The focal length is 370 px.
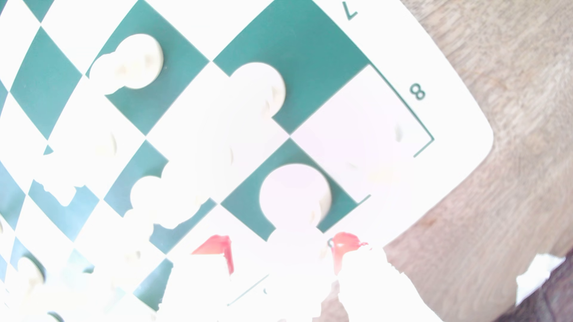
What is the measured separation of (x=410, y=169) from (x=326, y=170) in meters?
0.031

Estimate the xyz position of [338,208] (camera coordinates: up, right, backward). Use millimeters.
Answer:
(-15, 14, -136)

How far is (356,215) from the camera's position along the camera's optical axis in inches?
5.45

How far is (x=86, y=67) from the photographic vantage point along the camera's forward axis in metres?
0.110

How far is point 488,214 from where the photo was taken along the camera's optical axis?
0.143 metres

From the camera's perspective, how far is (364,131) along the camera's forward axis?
12.5 centimetres

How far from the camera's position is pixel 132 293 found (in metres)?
0.153

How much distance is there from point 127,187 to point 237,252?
52 millimetres

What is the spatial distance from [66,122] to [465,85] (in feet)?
0.509

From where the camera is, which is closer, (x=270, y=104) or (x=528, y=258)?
(x=270, y=104)

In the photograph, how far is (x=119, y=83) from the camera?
99 millimetres

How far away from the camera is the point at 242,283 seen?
0.492ft

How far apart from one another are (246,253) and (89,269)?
0.278ft

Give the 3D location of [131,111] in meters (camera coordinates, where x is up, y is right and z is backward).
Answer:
(0.020, -0.061, -0.119)

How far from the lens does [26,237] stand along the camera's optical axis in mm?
140

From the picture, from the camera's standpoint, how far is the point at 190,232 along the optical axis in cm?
13.9

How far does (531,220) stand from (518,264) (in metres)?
0.027

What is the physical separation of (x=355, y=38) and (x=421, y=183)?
60 millimetres

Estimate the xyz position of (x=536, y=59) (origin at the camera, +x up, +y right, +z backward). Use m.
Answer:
(0.046, 0.098, -0.115)
